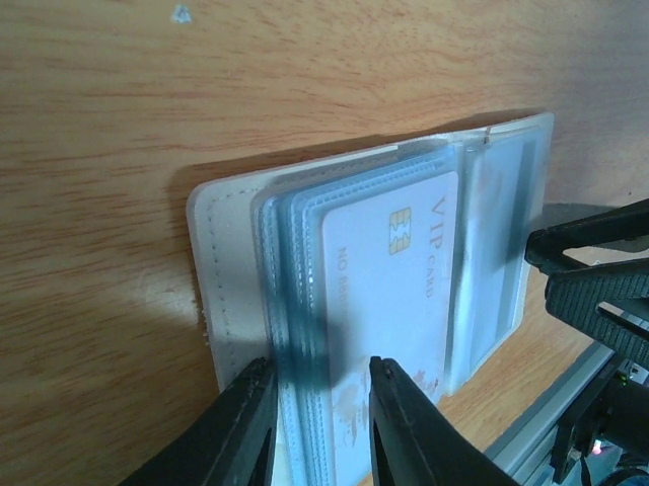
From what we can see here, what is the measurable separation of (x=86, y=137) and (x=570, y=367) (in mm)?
363

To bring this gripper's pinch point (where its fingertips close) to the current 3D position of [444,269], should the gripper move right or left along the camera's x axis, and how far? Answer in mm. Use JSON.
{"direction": "right", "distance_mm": 37}

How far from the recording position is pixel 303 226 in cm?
8.0

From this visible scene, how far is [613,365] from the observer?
0.38 m

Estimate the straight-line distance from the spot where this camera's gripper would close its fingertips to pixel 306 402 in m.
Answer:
0.008

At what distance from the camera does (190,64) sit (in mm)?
70

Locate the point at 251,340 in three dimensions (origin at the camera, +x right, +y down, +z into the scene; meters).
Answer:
(-0.015, 0.022, 0.087)

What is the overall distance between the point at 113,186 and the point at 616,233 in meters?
0.19

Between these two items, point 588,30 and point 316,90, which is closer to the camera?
point 316,90

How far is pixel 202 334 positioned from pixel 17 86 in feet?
0.18

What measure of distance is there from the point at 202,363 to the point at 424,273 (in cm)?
6.4

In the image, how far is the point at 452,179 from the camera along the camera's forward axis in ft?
0.37

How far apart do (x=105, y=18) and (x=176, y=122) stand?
1.8 cm

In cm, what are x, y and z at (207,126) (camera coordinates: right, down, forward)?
(-2.2, -2.2, 7.5)

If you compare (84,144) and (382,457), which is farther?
(382,457)

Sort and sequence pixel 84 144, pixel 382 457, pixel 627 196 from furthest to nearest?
1. pixel 627 196
2. pixel 382 457
3. pixel 84 144

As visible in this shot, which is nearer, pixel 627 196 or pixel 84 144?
pixel 84 144

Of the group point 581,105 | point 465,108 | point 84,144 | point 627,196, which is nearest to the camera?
point 84,144

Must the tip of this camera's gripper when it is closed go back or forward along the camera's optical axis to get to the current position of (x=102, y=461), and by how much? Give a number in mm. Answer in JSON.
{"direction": "back", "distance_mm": 17}

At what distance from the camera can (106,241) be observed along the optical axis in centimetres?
6.9

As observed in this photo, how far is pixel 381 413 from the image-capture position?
0.08 meters

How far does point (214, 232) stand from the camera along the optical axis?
0.08m

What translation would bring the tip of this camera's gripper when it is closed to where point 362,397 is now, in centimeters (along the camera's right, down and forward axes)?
(1.1, 0.9, 1.3)

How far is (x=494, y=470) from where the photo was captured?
0.171 ft

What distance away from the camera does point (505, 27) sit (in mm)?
131

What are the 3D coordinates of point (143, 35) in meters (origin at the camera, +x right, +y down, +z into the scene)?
(-0.029, -0.033, 0.064)

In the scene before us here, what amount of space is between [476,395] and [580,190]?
0.13 m
